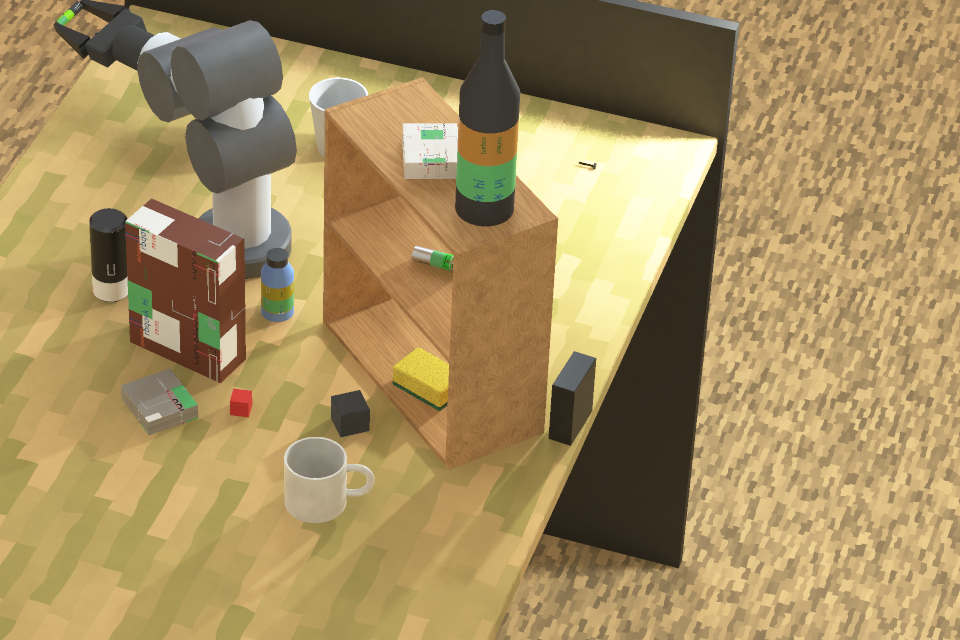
From the camera, how far is the box seen at (430, 150) in centimetres? Roughly is fine. Tell me briefly. -> Looks like 436 centimetres.
How far into the scene is pixel (121, 605), counting from the camera in centimetres? Roughly is fine. Tell me briefly. -> Somewhere near 427 centimetres.
Would you say the bottle seen at (488, 132) or pixel (127, 37) is farther from the camera? Tell me briefly. -> That would be pixel (127, 37).
What's the distance to pixel (384, 365) from the camera position in centimetres? Roughly is fine. Tell me briefly. -> Roughly 463 centimetres from the viewpoint.
From the camera, how far is pixel (937, 249) in centimetres? Roughly is fine. Tell me briefly. -> Its depth is about 633 centimetres.
How far does the camera sit from pixel (144, 99) in centimetres? Roughly is fine. Tell me briefly. -> Approximately 508 centimetres.
Estimate the distance between the camera and pixel (310, 395). (Unit: centimetres) Roughly is fine. Tell me briefly. -> It's roughly 459 centimetres from the lens.
